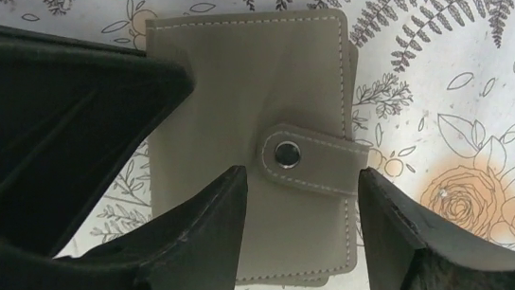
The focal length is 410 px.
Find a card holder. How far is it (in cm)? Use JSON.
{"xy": [262, 117], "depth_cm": 15.1}
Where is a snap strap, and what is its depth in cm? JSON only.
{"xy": [310, 160], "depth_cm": 15.3}
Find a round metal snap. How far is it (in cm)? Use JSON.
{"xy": [287, 150], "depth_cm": 15.1}
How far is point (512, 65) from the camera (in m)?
0.175
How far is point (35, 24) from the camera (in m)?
0.149
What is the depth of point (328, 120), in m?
0.155
